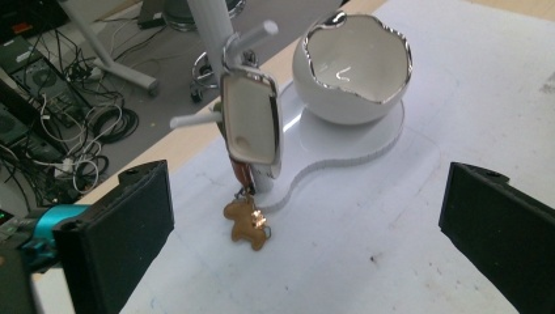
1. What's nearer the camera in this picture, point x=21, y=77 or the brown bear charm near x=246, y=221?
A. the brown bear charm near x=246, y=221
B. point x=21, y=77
A
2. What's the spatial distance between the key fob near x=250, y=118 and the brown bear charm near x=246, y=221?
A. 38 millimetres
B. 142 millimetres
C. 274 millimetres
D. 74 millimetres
B
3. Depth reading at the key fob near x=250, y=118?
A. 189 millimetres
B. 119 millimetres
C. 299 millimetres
A
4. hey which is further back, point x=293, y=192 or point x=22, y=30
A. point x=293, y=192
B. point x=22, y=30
B
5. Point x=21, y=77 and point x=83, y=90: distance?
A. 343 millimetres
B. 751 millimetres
A
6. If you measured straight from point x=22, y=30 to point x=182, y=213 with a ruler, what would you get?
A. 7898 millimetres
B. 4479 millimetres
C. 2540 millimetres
C
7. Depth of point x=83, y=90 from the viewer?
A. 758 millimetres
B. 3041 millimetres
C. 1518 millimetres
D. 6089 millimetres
C
